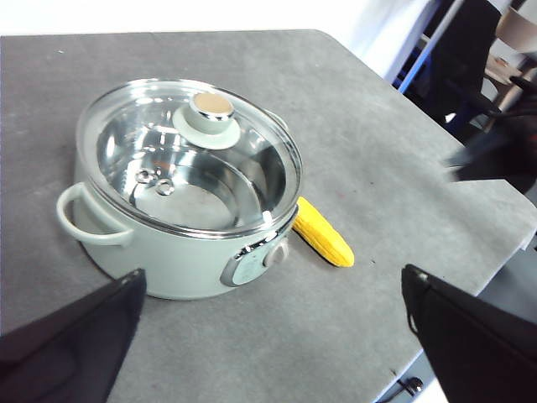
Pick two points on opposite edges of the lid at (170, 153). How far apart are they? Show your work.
True size ≈ 23.6 cm
Edges: (77, 135), (300, 179)
Size in the image = sqrt((300 - 77)^2 + (179 - 135)^2) = 227 px
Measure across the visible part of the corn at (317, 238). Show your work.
True size ≈ 3.9 cm
Edges: (311, 245), (330, 226)
Size in the image = sqrt((330 - 311)^2 + (245 - 226)^2) = 27 px
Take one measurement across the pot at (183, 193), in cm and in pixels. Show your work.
True size ≈ 21.6 cm
Edges: (76, 162), (293, 219)
Size in the image = sqrt((293 - 76)^2 + (219 - 162)^2) = 224 px
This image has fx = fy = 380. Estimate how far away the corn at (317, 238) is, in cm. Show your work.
Distance = focal length * true size / size in the image = 380 * 3.9 / 27 = 54.9 cm
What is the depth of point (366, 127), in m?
0.84
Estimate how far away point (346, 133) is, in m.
0.80
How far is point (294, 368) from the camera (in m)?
0.43
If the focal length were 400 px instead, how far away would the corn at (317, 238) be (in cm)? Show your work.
Distance = focal length * true size / size in the image = 400 * 3.9 / 27 = 57.8 cm
